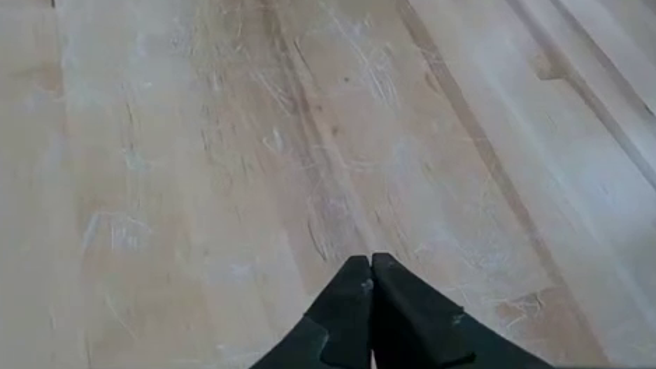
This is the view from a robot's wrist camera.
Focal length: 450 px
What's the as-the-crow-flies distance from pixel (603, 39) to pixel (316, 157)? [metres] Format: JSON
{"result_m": 0.298}
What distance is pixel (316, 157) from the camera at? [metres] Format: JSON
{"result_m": 0.244}
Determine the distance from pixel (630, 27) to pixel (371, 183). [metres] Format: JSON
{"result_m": 0.329}
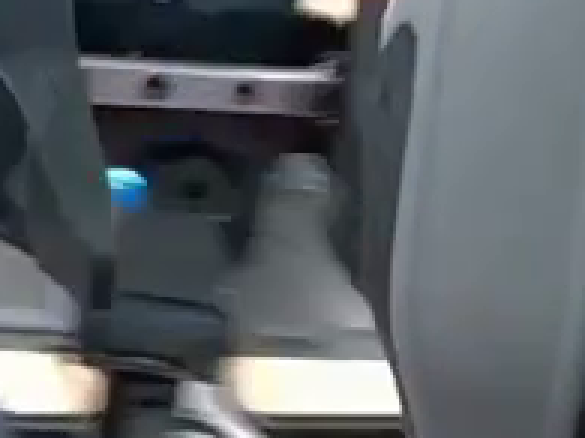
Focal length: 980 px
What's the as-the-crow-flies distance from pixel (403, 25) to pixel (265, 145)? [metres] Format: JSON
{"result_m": 0.167}
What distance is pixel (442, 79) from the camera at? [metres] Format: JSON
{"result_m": 0.072}
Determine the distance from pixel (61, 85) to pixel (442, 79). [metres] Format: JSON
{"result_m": 0.123}
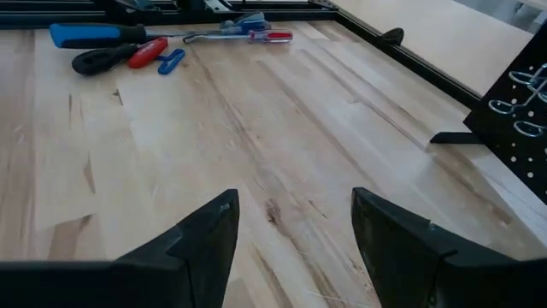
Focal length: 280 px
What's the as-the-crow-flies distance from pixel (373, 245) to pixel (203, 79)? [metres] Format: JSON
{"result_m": 0.375}
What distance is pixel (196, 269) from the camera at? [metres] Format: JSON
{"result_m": 0.060}
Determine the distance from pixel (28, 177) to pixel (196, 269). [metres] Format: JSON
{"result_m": 0.279}
